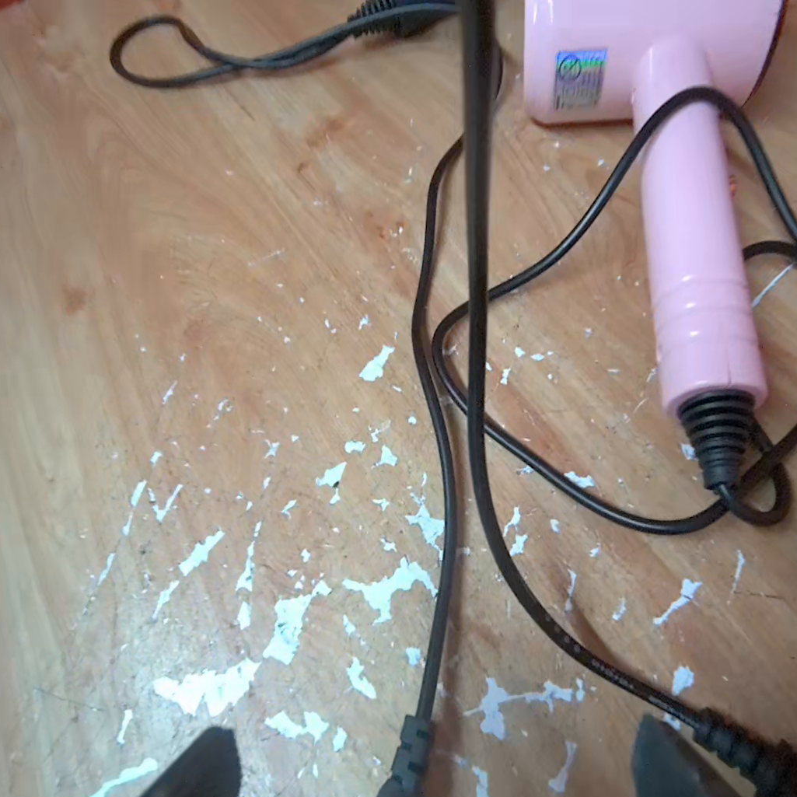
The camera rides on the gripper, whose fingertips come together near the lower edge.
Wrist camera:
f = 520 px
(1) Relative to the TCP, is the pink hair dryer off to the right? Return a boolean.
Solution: True
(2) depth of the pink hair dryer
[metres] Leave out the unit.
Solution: 0.242
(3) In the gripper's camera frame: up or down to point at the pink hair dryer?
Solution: up
